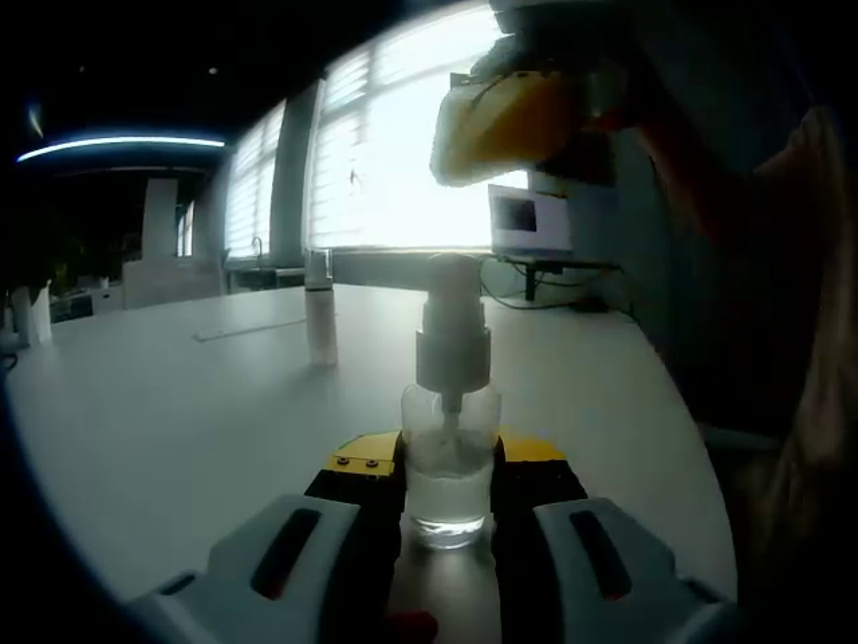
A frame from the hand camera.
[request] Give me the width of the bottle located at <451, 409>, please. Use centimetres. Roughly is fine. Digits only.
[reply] 3
